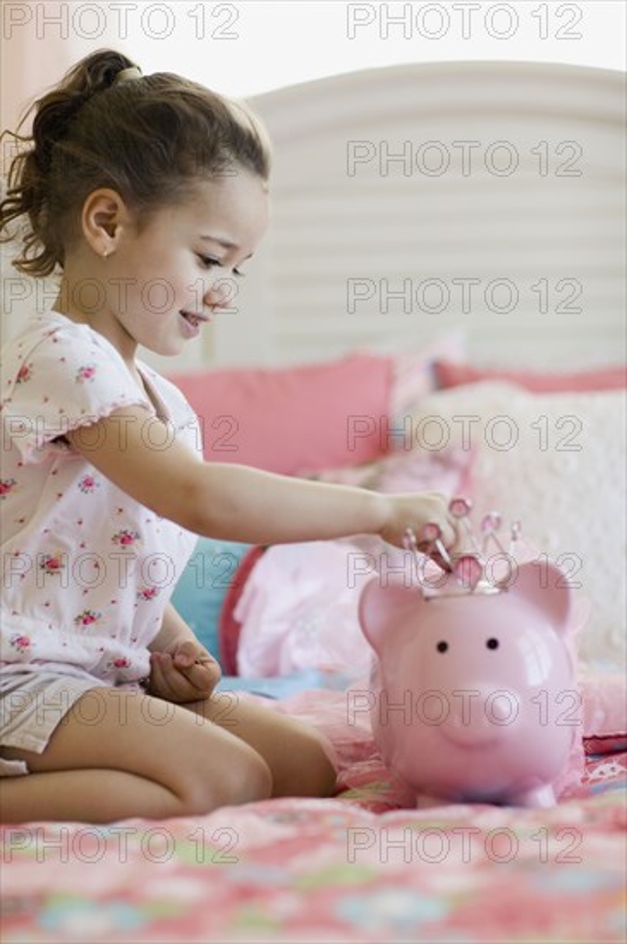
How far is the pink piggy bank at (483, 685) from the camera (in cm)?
218.5
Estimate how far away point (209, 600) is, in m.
3.026
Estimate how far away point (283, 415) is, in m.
3.397
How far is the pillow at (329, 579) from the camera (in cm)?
295.8
